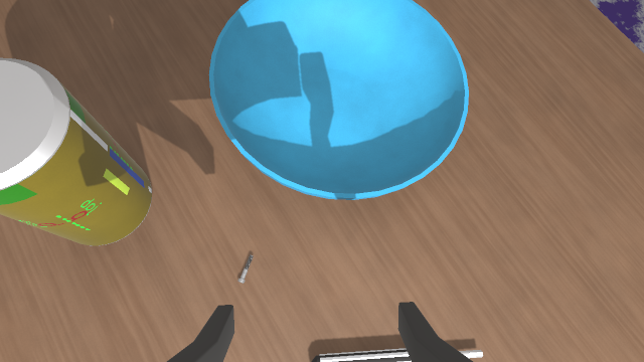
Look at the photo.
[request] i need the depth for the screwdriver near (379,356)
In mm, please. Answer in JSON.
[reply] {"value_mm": 246}
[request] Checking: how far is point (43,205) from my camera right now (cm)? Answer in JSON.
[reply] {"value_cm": 18.0}
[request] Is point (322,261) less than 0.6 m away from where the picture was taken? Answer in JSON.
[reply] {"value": true}
